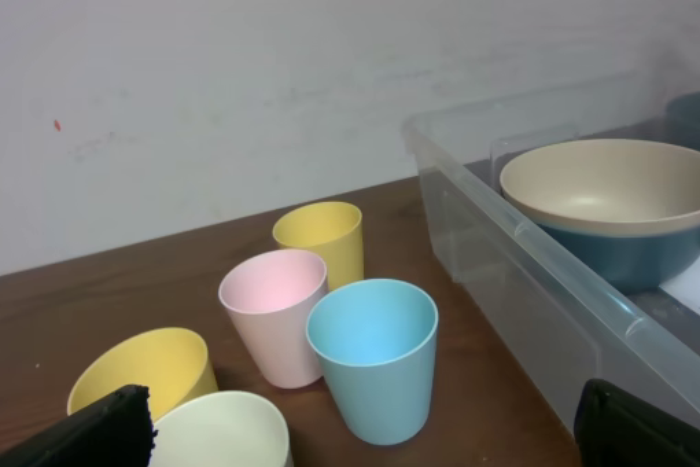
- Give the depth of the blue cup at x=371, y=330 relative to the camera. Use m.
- 0.30 metres
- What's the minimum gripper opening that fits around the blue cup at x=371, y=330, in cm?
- 6 centimetres
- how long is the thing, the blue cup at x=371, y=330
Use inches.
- 4 inches
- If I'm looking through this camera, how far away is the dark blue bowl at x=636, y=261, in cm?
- 32 centimetres
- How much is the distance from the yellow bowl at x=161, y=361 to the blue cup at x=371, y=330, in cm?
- 14 centimetres
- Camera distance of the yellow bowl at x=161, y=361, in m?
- 0.28 metres
